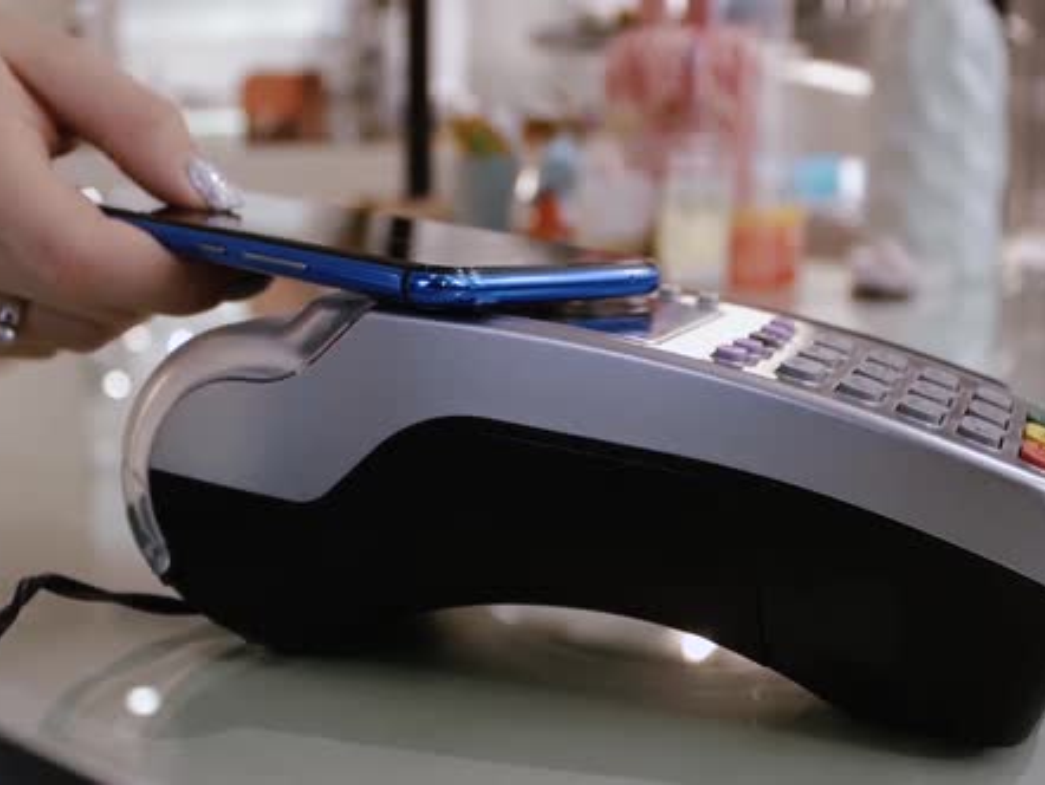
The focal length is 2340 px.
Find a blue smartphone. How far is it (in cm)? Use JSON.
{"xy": [384, 251], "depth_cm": 49.2}
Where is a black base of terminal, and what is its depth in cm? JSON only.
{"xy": [641, 568], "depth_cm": 47.4}
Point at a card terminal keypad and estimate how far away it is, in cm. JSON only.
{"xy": [901, 388], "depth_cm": 48.1}
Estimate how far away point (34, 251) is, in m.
0.526
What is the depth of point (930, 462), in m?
0.452
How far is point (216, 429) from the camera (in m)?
0.494
